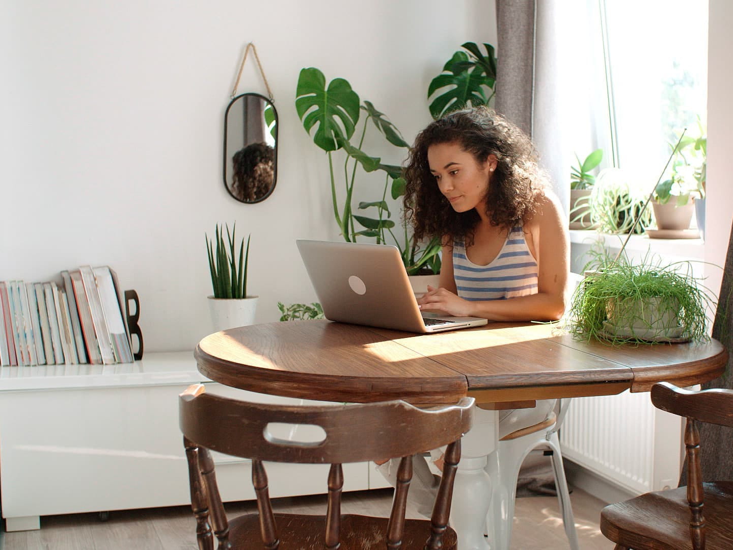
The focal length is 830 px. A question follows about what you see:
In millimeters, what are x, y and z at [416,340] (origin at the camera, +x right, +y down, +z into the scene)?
(110, 142, 1796)

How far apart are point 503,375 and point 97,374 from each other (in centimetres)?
183

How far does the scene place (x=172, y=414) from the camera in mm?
2915

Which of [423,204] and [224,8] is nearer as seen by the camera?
[423,204]

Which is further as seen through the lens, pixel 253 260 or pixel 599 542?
pixel 253 260

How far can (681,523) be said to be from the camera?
4.85ft

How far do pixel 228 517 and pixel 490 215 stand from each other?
4.78ft

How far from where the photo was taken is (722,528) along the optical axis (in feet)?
4.81

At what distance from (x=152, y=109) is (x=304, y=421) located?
2.41 metres

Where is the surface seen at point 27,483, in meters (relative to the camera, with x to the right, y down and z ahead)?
(-1.13, 0.69, 2.81)

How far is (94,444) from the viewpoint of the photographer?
286 cm

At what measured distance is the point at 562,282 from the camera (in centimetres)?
210

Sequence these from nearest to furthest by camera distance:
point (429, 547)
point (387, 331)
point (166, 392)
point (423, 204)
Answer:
point (429, 547)
point (387, 331)
point (423, 204)
point (166, 392)

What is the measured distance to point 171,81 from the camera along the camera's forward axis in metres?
3.27

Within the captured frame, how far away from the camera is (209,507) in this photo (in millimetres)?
1322

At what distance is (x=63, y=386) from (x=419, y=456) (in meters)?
1.34

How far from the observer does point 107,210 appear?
324 cm

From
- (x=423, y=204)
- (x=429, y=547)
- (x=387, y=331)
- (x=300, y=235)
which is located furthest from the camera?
(x=300, y=235)

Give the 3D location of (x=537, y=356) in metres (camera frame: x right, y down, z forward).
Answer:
(0.33, 0.16, 1.60)

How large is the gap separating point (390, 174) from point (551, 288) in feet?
4.39

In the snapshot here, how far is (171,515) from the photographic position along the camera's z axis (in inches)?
117

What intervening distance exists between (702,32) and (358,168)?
1.43 metres

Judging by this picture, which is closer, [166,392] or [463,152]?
[463,152]
